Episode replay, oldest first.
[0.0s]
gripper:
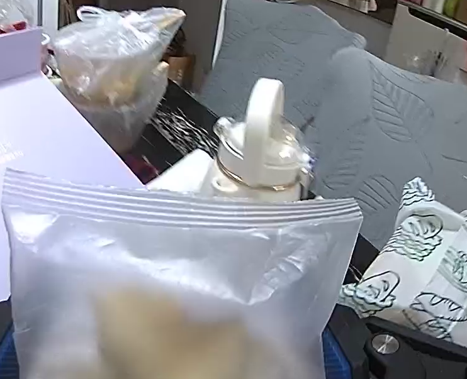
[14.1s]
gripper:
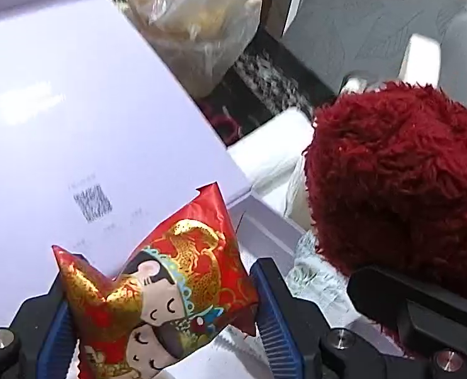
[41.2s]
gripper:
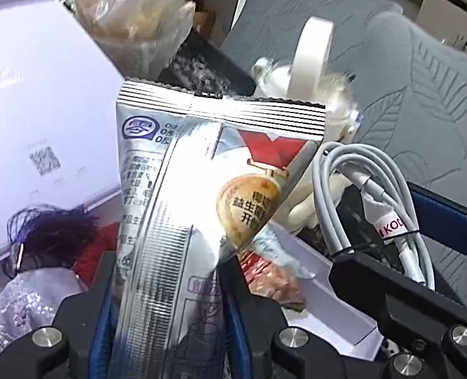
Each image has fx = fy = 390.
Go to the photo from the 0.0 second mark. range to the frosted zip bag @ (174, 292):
8.3 cm
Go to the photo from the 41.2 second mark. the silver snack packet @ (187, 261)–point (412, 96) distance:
52.9 cm
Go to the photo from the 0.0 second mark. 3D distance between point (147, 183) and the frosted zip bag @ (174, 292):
42.5 cm
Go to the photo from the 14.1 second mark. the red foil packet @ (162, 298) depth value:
9.1 cm
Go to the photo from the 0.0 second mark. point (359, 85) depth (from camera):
58.2 cm
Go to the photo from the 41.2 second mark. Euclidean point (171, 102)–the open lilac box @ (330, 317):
25.0 cm
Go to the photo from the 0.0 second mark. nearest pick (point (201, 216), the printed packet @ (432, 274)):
point (201, 216)
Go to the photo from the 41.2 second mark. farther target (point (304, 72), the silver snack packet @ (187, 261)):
point (304, 72)
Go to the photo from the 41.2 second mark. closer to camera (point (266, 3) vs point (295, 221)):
point (295, 221)
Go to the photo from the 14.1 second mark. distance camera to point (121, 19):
29.0 cm
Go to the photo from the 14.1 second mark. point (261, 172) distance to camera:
35.1 cm
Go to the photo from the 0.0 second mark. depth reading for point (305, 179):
34.6 cm
